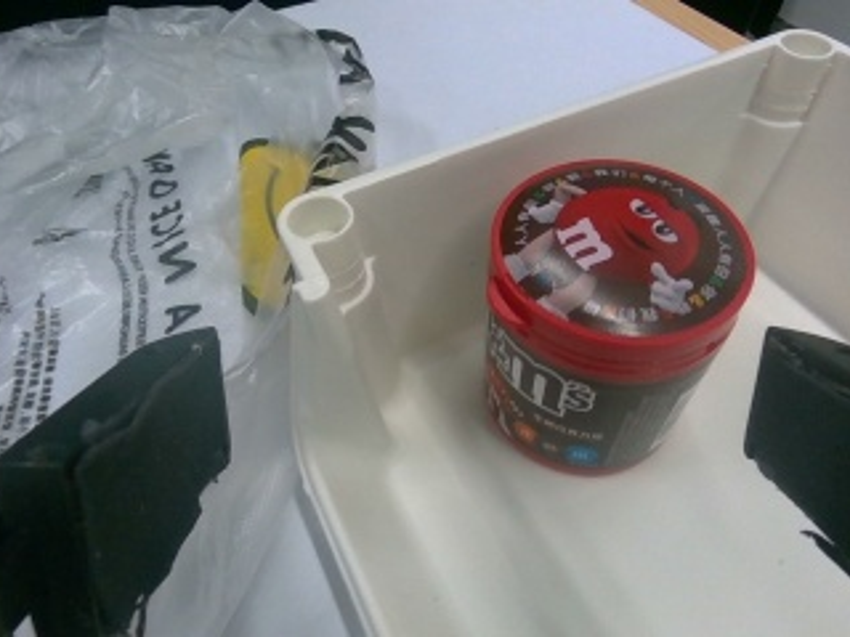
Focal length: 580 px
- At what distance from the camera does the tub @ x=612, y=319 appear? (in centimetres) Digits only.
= 12.9
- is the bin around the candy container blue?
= No, that bin is white.
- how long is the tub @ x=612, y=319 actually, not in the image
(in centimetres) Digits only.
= 9.1
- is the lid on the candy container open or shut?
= The lid is shut.
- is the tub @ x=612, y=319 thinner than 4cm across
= no
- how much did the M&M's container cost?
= can't tell from the photo
